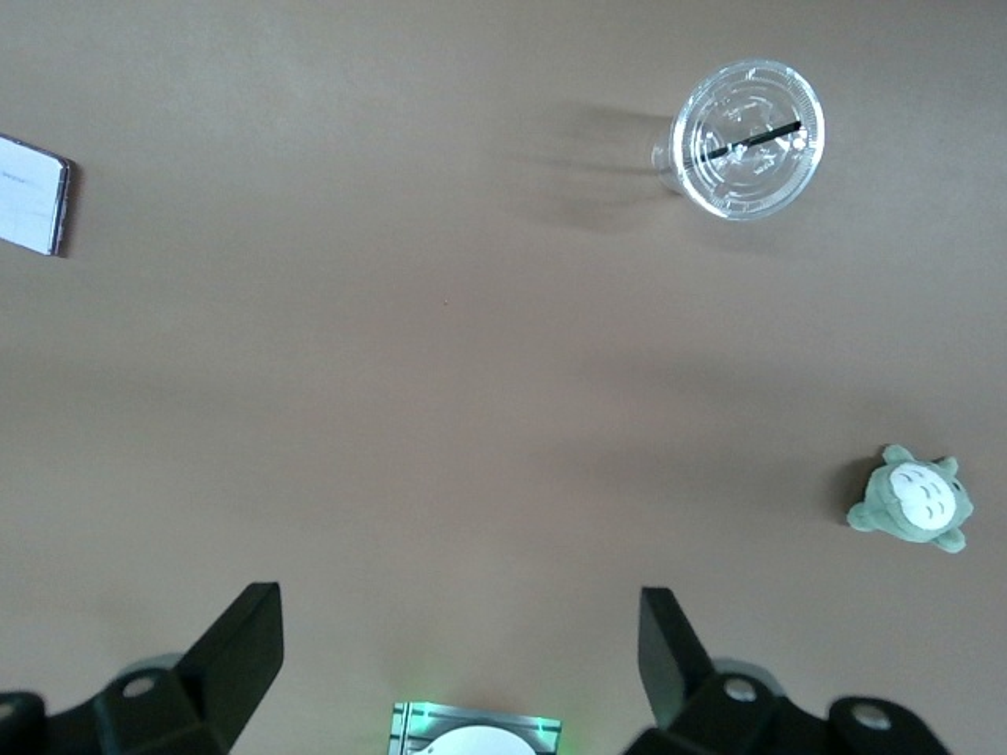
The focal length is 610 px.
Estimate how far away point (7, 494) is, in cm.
62.3
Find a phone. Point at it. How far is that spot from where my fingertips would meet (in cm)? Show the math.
Where the fingertips would meet: pixel (467, 601), depth: about 16.4 cm
Phone: pixel (32, 192), depth: about 51.9 cm
Forward = object depth - fingertip depth = 51.9 - 16.4 = 35.5 cm
Right of the fingertips: about -39.8 cm
Down from the fingertips: about -22.1 cm
Total distance = sqrt(forward^2 + right^2 + down^2) = sqrt(35.5^2 + (-39.8)^2 + (-22.1)^2) = 57.7 cm
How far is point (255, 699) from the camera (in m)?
0.134
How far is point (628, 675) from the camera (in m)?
0.690
